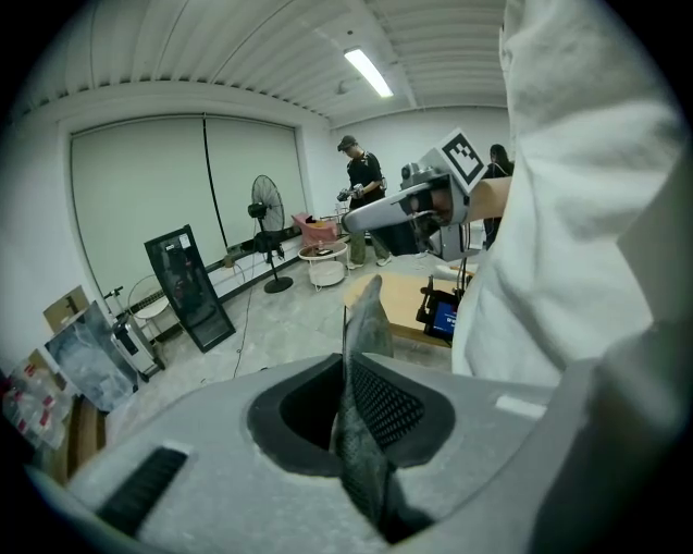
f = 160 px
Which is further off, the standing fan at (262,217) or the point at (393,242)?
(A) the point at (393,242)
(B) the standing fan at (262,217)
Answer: B
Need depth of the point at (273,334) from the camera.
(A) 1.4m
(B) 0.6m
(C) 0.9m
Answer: A
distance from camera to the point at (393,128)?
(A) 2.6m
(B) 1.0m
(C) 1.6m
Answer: A
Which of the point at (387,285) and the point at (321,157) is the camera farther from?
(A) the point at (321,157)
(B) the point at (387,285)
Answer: A
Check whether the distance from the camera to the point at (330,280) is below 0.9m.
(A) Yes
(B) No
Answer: B
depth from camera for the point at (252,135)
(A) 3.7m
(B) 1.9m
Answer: B
